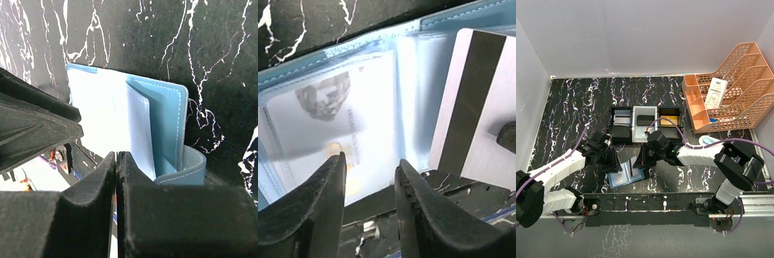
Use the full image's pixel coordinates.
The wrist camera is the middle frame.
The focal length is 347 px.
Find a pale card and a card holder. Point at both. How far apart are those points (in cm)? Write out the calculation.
Pale card: pixel (318, 116), depth ≈ 14.9 cm
Card holder: pixel (407, 71), depth ≈ 15.7 cm
Gap in the image plane ≈ 4.4 cm
Depth gap = 15.7 - 14.9 = 0.8 cm
Total distance = √(gap in the image plane² + depth gap²) = √(4.4² + 0.8²) = 4.5 cm
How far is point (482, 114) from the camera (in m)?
0.156
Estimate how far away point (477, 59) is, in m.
0.141
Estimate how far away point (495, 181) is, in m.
0.182
